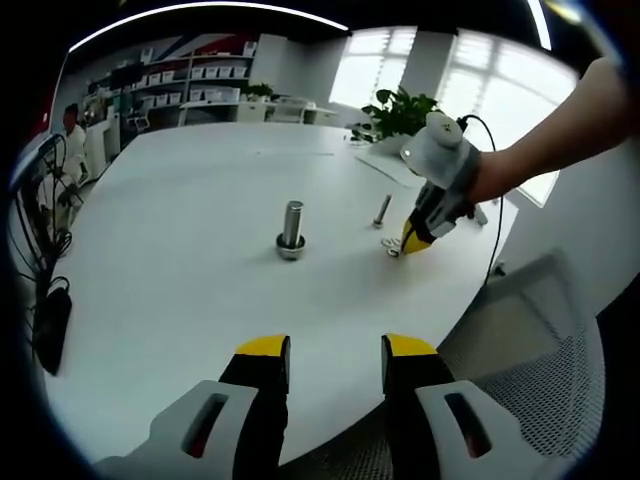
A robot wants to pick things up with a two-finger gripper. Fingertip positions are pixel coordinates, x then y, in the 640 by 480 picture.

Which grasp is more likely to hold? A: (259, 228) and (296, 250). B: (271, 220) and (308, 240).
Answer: B

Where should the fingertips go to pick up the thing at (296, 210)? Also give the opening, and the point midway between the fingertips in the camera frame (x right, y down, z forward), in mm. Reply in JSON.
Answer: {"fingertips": [[272, 231], [310, 226]], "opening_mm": 47, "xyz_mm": [-45, -16, 237]}

